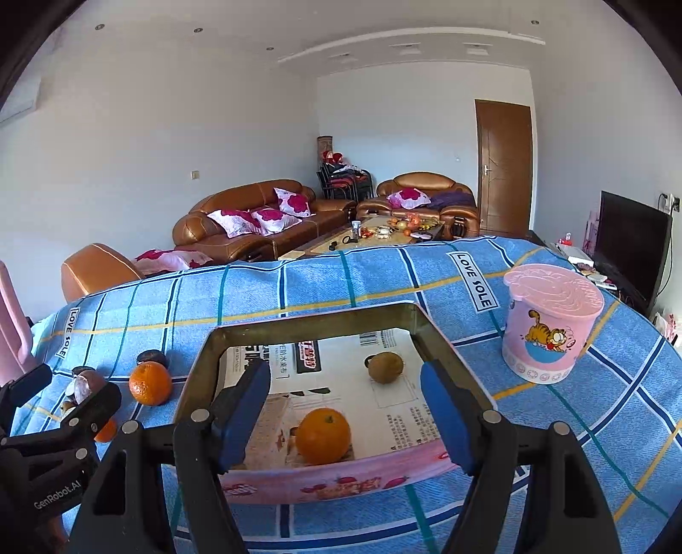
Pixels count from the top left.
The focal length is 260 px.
[INFO] dist the orange located at (323, 435) to the pink tin box located at (307, 324): 12 cm
[INFO] relative depth the pink tin box located at (307, 324) wrt the kiwi located at (386, 367): 4 cm
[INFO] the orange located at (323, 435) depth (from camera): 14 cm
[INFO] range to the lidded pink cup located at (550, 324): 16 cm
[INFO] camera depth of pixel (311, 206): 324 cm
[INFO] distance camera to pixel (188, 363): 25 cm
[INFO] pixel (317, 437) distance from viewpoint: 14 cm
[INFO] camera depth of pixel (368, 427): 18 cm
